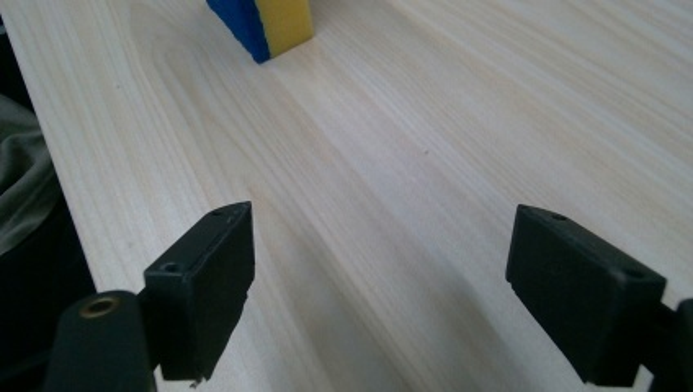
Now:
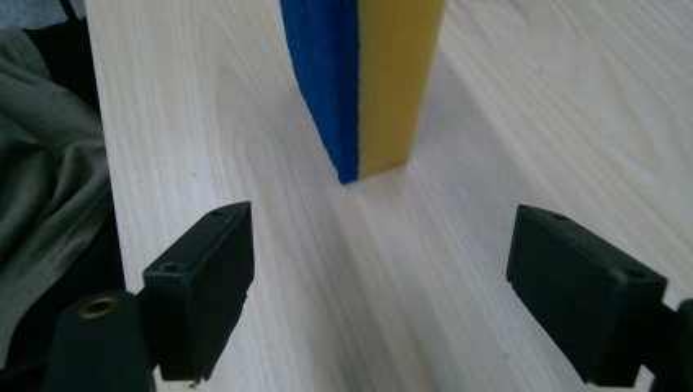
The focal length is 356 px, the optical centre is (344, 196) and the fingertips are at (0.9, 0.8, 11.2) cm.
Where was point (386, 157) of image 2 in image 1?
[292, 37]
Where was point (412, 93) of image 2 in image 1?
out of view
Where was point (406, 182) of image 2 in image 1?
[316, 51]
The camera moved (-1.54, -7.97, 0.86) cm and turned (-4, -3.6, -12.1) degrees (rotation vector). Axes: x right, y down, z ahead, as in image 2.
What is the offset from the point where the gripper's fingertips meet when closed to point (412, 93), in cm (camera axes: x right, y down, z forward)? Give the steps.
In image 1: out of view, so can't triangulate
Depth ~ 12.4 cm
Right of the camera = (x - centre x) * depth / focal length = (412 - 344) * 12.4 / 356 = 2.4 cm
Down from the camera = (y - centre y) * depth / focal length = (93 - 196) * 12.4 / 356 = -3.6 cm
From the fingertips = (right, down, depth) - fingertips = (2.4, -3.6, 12.4) - (0.9, 0.8, 11.2) = (1.5, -4.4, 1.2) cm
Between the fingers? no
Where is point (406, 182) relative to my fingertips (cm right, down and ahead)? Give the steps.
In image 1: (316, 51)
Lens distortion: small
With the camera's turn undone = (316, 51) rotated by (4, 3.6, 12.1) degrees = (372, 21)
Parallax in y = 21 - 182 = -161 px
Pixels from centre = 21 - 196 = -175 px
Depth = (focal length * move down - pixels from centre * move ahead) / parallax = (356 * (-7.97) - (-175) * 0.86) / (-161) = (-2837.32 - (-150.5)) / (-161) = -2686.82 / (-161) = 16.7 cm
Right of the camera = (x - centre x) * depth / focal length = (406 - 344) * 16.7 / 356 = 2.9 cm
Down from the camera = (y - centre y) * depth / focal length = (182 - 196) * 16.7 / 356 = -0.7 cm
From the fingertips = (right, down, depth) - fingertips = (2.9, -0.7, 16.7) - (0.9, 0.8, 11.2) = (2.0, -1.5, 5.5) cm
Between the fingers? no
